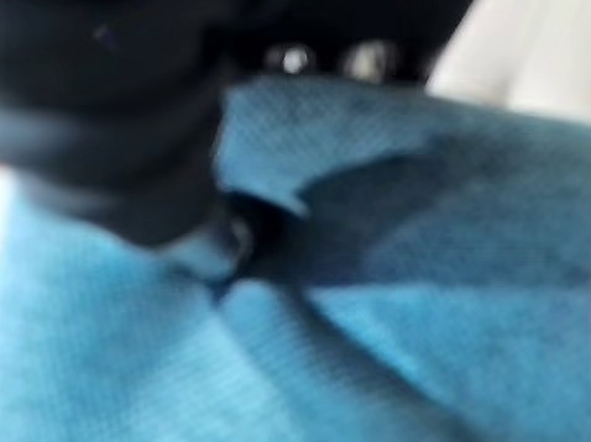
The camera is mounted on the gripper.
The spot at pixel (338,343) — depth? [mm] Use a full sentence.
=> From where the picture was taken, the spot at pixel (338,343) is about 79 millimeters away.
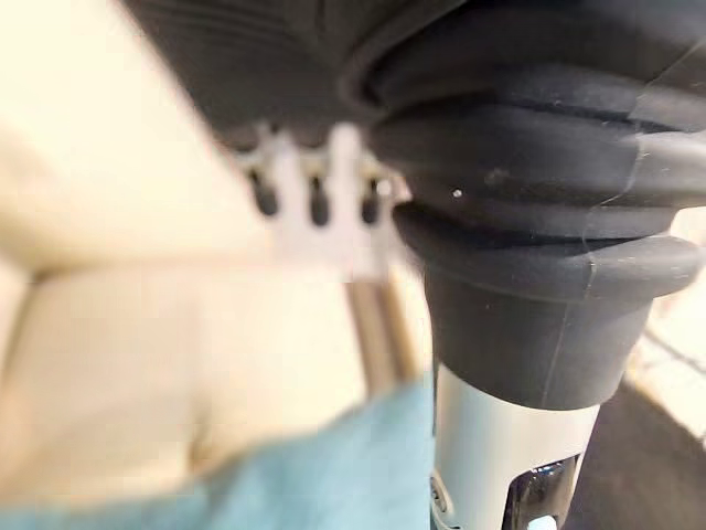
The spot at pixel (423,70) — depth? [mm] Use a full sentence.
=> From where the picture was taken, the spot at pixel (423,70) is about 65 millimeters away.
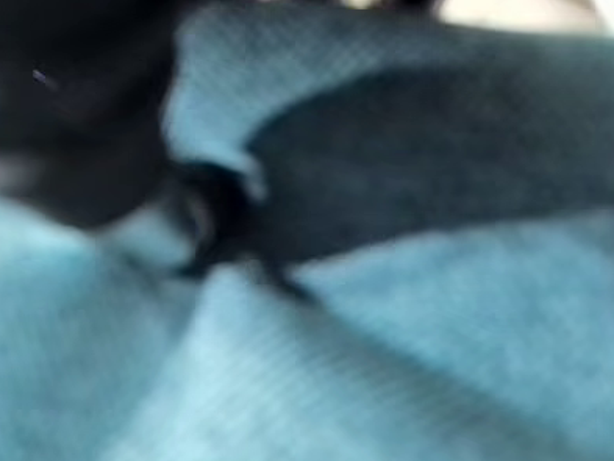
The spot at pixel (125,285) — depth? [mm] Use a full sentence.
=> From where the picture was taken, the spot at pixel (125,285) is about 87 millimeters away.
